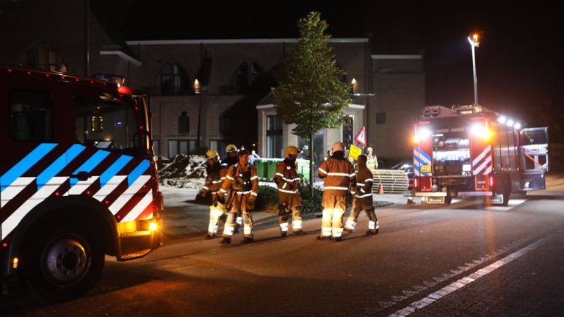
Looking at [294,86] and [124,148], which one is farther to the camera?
[294,86]

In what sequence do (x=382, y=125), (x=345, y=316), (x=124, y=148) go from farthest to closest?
(x=382, y=125)
(x=124, y=148)
(x=345, y=316)

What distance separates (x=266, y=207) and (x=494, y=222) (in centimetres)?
605

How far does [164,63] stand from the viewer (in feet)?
128

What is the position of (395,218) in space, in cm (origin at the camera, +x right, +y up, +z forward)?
(298, -157, 1370)

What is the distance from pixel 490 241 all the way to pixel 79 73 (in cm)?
3116

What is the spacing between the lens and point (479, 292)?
616 cm

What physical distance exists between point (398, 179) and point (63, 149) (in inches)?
709

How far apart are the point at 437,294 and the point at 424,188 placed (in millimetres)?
10834

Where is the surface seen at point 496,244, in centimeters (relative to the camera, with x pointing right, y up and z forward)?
(380, -153, 923)

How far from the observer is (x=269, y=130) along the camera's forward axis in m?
32.7

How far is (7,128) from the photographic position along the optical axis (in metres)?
5.45

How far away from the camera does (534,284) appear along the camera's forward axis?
6492 mm

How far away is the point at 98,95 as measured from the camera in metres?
6.36

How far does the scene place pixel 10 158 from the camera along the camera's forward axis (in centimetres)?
543

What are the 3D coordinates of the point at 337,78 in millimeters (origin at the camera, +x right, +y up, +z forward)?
(1726, 2480, 16250)

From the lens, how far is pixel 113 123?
6609mm

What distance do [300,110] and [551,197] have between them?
10.1 meters

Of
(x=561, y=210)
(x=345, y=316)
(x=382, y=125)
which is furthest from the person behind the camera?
(x=382, y=125)

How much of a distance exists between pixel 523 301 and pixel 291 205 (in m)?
5.48

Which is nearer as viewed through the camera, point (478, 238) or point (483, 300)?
point (483, 300)

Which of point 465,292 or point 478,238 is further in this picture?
point 478,238

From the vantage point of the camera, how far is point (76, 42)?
34.1 m
